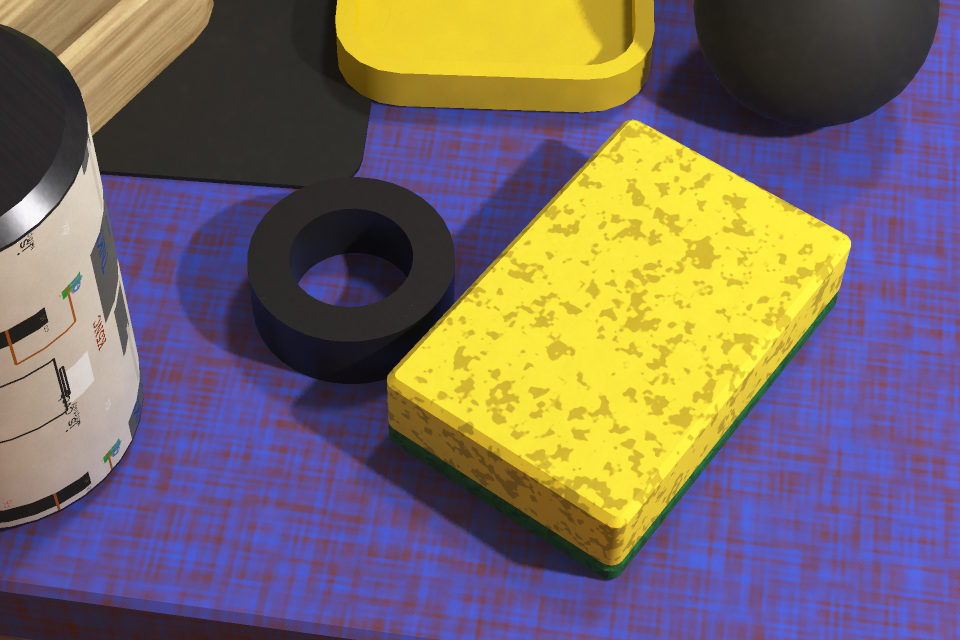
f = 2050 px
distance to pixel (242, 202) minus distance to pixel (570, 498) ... 84 millimeters.
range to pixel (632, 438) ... 488 millimeters.
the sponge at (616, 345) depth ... 504 millimeters.
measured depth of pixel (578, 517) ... 482 millimeters.
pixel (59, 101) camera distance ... 438 millimeters.
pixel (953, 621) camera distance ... 492 millimeters.
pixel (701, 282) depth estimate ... 515 millimeters.
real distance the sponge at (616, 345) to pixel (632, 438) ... 27 millimeters.
